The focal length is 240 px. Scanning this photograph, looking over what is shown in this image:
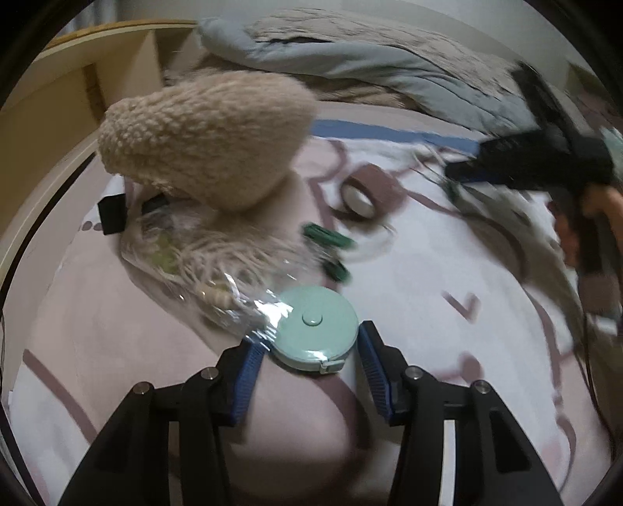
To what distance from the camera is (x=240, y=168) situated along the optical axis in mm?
112

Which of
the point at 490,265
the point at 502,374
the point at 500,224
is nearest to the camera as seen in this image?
the point at 502,374

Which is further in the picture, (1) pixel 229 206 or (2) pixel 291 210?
(2) pixel 291 210

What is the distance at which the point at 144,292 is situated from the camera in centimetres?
12.7

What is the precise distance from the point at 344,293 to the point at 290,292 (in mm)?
38

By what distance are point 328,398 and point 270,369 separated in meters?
0.03

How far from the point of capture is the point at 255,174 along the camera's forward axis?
12.6 centimetres

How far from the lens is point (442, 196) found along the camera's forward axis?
0.671 ft

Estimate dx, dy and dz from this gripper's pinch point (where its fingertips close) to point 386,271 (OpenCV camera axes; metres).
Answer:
(0.052, -0.032, 0.025)

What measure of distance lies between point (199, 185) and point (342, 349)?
10.8cm

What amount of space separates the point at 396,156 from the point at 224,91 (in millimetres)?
205

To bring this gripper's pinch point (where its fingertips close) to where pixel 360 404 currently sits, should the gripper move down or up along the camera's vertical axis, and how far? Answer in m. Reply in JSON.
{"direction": "down", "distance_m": 0.032}

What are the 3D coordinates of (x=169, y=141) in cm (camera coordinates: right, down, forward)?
(-6.0, -5.4, 7.9)

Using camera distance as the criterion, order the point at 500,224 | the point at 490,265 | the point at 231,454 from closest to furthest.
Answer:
the point at 231,454
the point at 490,265
the point at 500,224

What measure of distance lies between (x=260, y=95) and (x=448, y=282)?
16.2 cm

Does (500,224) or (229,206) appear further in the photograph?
(500,224)

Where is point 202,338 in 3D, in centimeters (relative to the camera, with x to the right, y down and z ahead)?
(-5.8, 3.9, 11.6)

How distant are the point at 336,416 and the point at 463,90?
0.68m

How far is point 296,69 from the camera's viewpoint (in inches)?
14.61

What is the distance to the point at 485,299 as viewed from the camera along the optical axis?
0.14 meters

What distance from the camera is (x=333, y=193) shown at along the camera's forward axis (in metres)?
0.20

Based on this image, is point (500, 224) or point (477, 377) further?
point (500, 224)

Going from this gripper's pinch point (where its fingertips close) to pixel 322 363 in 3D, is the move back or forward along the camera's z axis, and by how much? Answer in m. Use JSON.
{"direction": "back", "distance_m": 0.028}

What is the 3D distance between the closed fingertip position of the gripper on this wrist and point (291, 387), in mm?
35

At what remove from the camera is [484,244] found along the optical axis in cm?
16.8

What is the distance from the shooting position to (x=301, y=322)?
114mm

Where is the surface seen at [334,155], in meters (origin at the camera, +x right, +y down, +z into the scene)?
(0.026, -0.116, 0.228)
